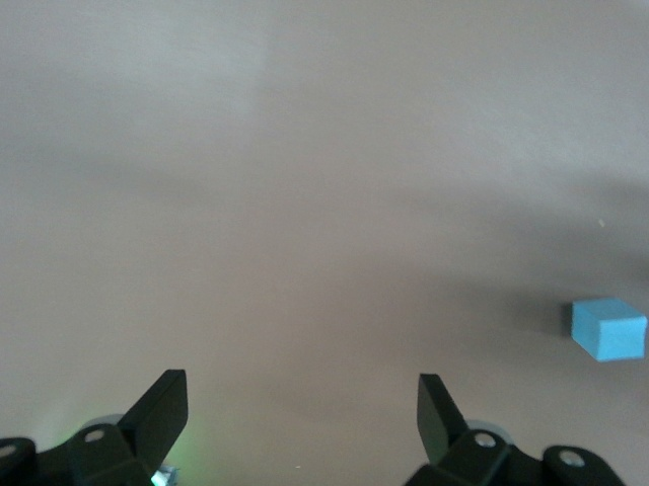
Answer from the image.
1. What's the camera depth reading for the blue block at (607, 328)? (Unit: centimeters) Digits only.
49.4
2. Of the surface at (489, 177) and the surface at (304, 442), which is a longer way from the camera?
surface at (304, 442)
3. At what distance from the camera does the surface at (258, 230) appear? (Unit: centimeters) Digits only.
54.3
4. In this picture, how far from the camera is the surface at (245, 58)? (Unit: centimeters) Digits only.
48.1
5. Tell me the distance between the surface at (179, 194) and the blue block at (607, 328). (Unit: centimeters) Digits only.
58.5
